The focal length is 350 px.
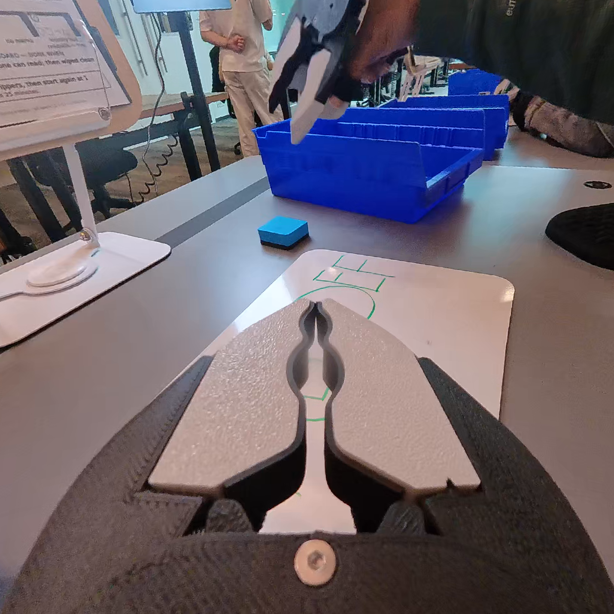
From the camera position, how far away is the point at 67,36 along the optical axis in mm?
373

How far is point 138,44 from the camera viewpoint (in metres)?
4.691

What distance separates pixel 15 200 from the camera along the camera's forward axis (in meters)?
3.165

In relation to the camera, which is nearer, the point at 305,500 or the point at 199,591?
the point at 199,591

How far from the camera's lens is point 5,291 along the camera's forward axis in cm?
40.6

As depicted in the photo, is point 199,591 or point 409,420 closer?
point 199,591

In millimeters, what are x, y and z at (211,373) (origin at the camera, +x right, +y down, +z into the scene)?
(-25, 18, 90)

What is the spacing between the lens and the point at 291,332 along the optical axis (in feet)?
0.351

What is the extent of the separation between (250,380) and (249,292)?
0.949ft

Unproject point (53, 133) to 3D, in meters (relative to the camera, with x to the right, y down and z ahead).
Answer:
(-0.242, -0.163, 0.350)

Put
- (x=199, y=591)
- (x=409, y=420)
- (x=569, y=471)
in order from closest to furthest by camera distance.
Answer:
(x=199, y=591) < (x=409, y=420) < (x=569, y=471)

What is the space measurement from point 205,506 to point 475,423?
5.8 cm

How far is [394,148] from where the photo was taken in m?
0.422

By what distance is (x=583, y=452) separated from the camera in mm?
194

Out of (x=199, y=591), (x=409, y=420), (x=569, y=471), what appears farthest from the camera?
(x=569, y=471)

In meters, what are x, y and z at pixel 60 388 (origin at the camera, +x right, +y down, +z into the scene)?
(-0.197, 0.067, 0.280)

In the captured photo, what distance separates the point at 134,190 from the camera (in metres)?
3.186

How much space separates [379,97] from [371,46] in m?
4.962

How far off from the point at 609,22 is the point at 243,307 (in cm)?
37.7

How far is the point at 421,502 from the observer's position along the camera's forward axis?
60 millimetres

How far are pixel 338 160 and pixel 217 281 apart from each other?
0.790 feet

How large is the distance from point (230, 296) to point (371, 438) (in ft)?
1.018
